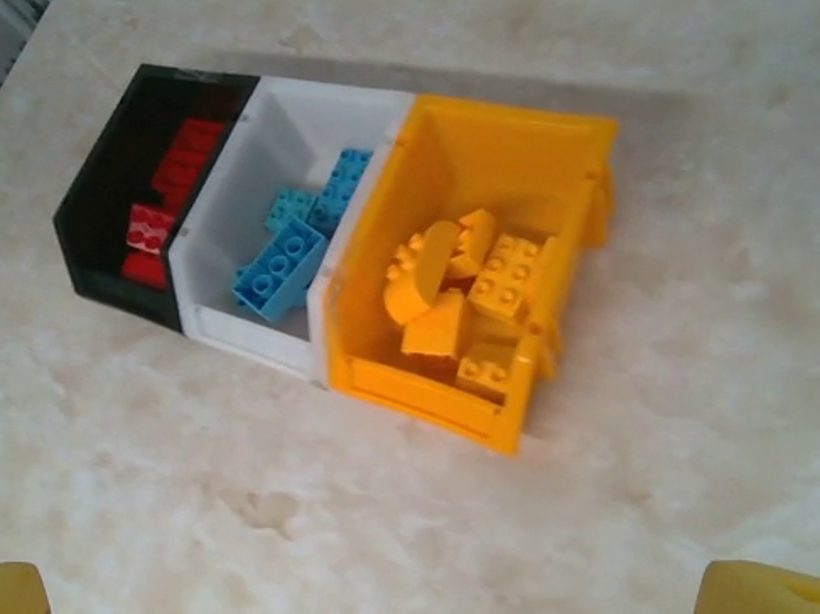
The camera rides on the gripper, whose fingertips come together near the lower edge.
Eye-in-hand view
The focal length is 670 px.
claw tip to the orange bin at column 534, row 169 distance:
337 millimetres.
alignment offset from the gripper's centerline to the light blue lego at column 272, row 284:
Left by 61 millimetres; down by 77 millimetres.
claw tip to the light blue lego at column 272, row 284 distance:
347 millimetres.
